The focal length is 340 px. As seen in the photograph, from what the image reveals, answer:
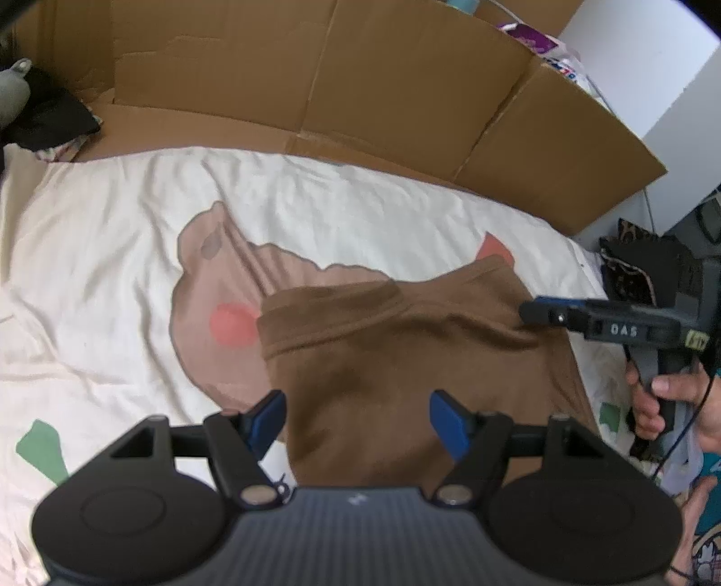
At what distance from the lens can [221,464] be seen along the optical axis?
6.7 cm

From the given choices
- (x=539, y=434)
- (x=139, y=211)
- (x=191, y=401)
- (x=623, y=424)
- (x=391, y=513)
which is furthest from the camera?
(x=623, y=424)

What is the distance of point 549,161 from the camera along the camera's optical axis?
1.138 ft

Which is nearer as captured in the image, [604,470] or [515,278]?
[604,470]

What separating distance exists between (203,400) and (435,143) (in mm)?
358

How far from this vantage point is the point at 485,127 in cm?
32.6

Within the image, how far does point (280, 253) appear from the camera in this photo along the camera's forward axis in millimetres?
259

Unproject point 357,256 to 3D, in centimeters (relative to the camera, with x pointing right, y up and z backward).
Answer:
(-0.4, 4.9, -28.3)

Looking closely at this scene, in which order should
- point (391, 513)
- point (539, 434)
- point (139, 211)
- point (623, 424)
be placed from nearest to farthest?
point (391, 513) → point (539, 434) → point (139, 211) → point (623, 424)

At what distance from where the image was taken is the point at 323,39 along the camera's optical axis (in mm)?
251

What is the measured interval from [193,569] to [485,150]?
17.06 inches

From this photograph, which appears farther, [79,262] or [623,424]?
[623,424]

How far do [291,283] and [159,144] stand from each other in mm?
259

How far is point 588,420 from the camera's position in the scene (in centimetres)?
25.4

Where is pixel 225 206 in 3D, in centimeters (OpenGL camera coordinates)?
(-11.5, 9.0, -25.7)

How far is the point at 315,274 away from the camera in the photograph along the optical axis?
0.259 meters

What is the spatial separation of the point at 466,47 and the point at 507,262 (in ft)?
0.754

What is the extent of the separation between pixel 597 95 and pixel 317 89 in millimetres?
363

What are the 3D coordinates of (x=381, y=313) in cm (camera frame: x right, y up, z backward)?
(1.3, 0.0, -22.3)

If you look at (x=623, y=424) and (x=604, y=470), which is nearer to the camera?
(x=604, y=470)

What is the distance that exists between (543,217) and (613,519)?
48.0 cm

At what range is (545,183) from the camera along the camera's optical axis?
1.243ft

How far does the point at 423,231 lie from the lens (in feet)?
1.055
